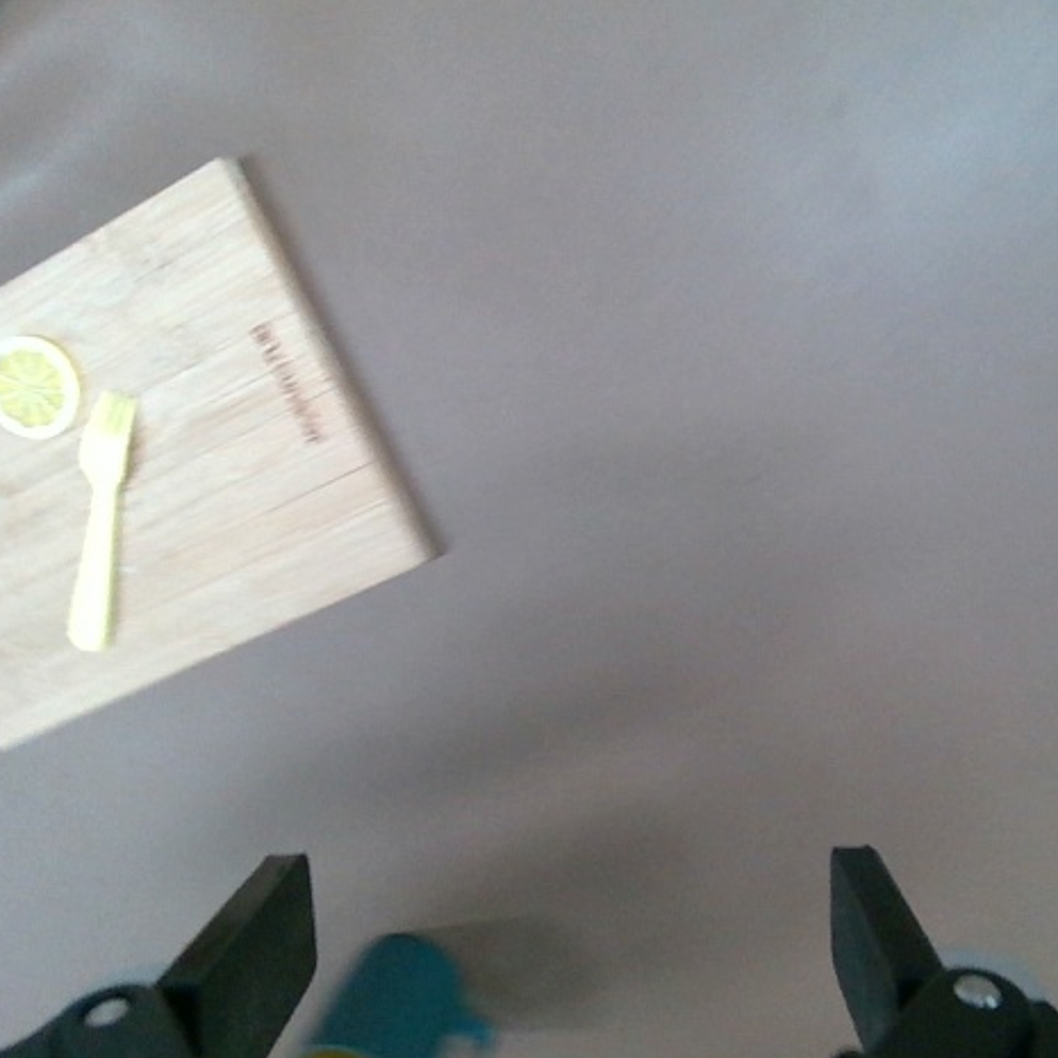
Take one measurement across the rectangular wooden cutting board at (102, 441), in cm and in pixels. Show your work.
True size ≈ 23.4 cm
Endpoints: (17, 277), (214, 655)
Size in pixels = √((214 - 17)² + (655 - 277)²) = 426 px
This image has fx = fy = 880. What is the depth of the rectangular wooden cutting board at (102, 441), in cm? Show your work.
Depth = focal length · true size / size in pixels = 880 · 23.4 / 426 = 48.3 cm
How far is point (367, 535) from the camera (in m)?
0.49
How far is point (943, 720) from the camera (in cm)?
49.2
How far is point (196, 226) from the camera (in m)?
0.46
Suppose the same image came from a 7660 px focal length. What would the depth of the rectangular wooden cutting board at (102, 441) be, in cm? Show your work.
Depth = focal length · true size / size in pixels = 7660 · 23.4 / 426 = 420.8 cm
